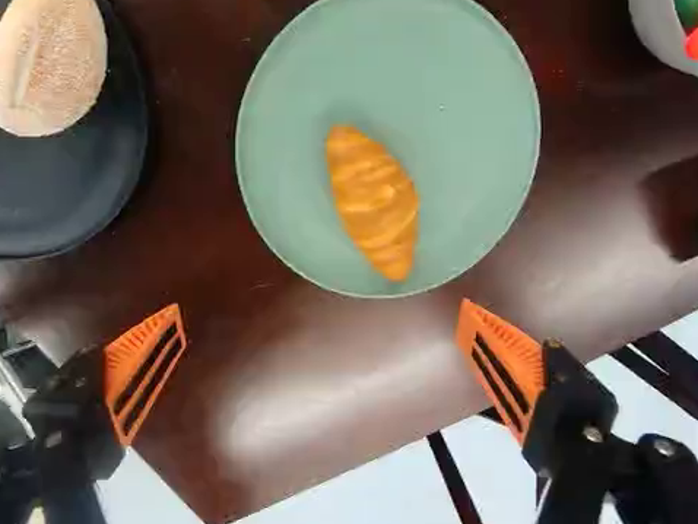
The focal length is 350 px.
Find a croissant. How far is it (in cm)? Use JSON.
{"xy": [373, 202], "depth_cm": 27.7}
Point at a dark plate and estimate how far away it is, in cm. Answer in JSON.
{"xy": [29, 209], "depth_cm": 29.7}
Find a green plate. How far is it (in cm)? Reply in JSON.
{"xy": [468, 101], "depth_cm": 29.1}
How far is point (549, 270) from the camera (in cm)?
35.4
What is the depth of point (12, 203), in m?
0.295
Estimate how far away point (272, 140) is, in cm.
29.0
